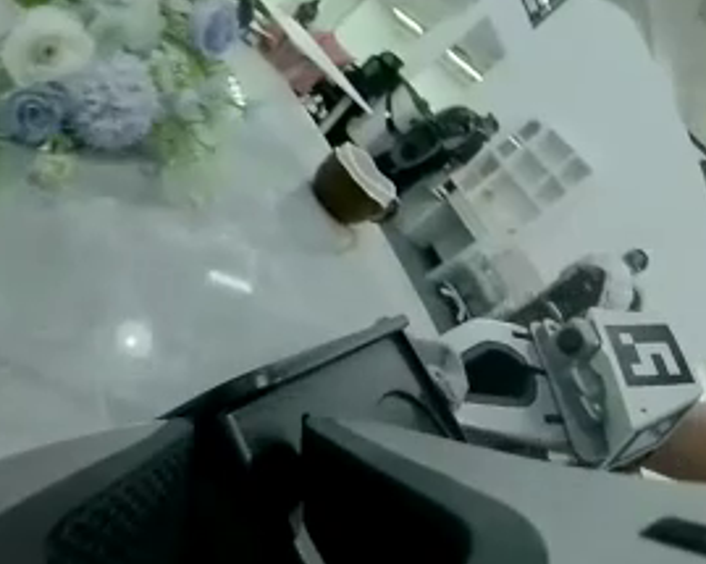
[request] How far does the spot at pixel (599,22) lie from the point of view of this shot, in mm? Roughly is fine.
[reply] Along the camera's viewing axis, the spot at pixel (599,22) is 3611 mm out.
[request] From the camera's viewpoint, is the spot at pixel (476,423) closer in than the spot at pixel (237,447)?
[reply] no
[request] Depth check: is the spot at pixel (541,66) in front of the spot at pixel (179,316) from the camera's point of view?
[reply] no
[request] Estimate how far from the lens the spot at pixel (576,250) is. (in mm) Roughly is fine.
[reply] The camera is separated from the spot at pixel (576,250) by 3526 mm.
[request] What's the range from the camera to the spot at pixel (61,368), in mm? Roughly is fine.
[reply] The spot at pixel (61,368) is at a depth of 125 mm.
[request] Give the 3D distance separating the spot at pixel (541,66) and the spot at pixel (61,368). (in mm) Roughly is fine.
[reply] The segment joining the spot at pixel (541,66) and the spot at pixel (61,368) has a length of 4836 mm.
